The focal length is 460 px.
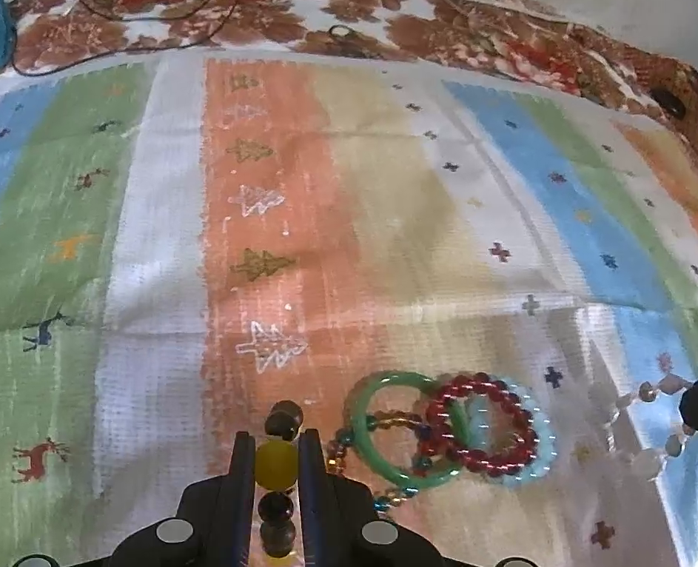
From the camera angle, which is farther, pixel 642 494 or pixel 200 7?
pixel 200 7

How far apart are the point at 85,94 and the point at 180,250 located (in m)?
0.291

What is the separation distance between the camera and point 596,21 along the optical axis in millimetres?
839

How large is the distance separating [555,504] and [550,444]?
0.128 feet

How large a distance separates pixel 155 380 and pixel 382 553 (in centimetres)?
20.5

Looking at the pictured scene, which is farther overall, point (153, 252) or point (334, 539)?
point (153, 252)

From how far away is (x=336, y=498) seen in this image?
0.085m

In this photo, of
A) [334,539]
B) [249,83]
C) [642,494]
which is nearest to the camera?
[334,539]

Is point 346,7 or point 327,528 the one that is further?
point 346,7

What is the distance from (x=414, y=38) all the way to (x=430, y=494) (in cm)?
67.1

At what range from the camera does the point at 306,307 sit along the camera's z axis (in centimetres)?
29.2

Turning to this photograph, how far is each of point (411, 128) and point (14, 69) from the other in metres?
0.542

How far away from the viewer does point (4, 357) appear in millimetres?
218

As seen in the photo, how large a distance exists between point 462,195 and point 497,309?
0.424ft

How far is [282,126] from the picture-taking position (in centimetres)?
42.3

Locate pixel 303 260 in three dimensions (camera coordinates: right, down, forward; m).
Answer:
(-0.032, -0.016, 0.317)

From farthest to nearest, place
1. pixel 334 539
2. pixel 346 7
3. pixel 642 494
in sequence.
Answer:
pixel 346 7 > pixel 642 494 > pixel 334 539

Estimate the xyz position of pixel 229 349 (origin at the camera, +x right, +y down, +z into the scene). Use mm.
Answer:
(-70, 39, 261)

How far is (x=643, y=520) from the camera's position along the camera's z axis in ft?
0.749

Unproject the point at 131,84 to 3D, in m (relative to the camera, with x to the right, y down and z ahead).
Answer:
(-0.235, -0.235, 0.441)

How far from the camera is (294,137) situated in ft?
1.357

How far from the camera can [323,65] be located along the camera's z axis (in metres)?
0.544

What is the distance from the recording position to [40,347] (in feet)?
0.747
